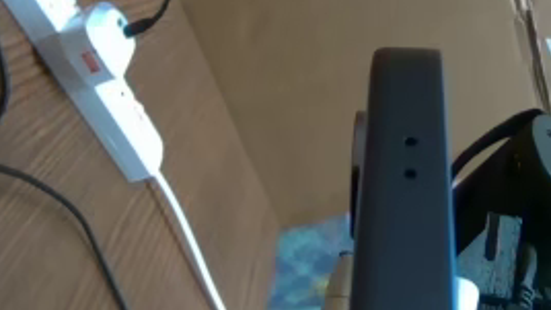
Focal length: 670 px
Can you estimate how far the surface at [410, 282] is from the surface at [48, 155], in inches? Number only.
18.6
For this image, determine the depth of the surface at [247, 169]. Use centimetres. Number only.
99.7
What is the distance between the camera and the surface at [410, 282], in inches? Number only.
3.0
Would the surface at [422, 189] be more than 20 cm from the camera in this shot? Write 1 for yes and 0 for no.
0
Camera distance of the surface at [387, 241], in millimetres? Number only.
80
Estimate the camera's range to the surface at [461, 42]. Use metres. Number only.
0.926
